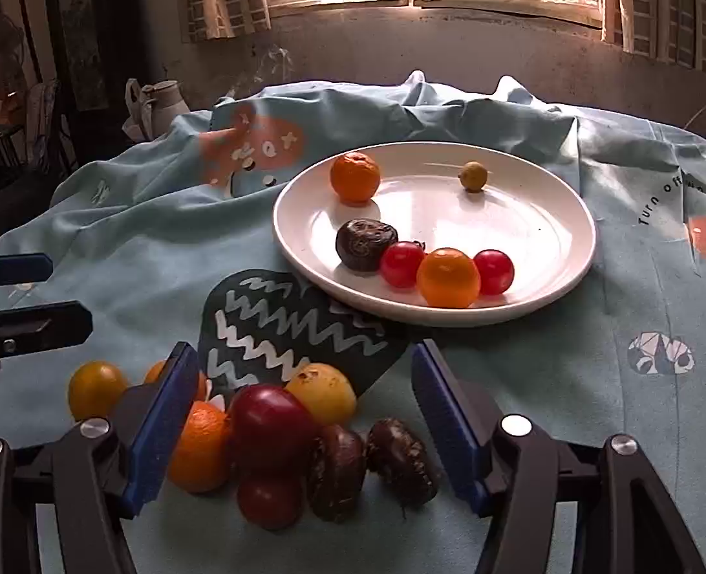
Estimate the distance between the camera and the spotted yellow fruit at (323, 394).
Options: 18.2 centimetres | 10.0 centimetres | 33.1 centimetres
18.2 centimetres
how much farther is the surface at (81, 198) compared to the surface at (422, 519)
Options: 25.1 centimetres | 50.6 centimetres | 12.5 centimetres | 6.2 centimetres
25.1 centimetres
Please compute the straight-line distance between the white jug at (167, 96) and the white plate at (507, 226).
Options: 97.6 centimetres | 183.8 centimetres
97.6 centimetres
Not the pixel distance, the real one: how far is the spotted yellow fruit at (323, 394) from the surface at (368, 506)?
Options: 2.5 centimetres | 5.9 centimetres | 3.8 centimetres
5.9 centimetres
